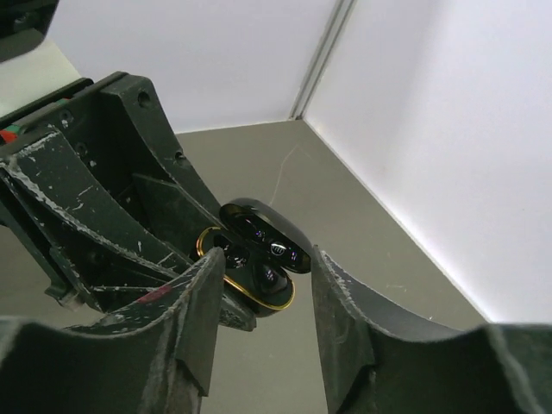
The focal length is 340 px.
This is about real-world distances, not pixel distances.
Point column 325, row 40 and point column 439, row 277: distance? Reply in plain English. Just about 59.2 centimetres.
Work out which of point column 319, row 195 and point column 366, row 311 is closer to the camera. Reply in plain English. Point column 366, row 311 is closest.
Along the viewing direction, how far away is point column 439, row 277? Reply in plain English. Around 68.7 centimetres.
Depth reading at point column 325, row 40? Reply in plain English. It's 79.5 centimetres away.
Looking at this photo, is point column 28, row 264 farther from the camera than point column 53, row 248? Yes
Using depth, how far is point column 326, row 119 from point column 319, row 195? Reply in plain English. Roughly 26.3 centimetres.
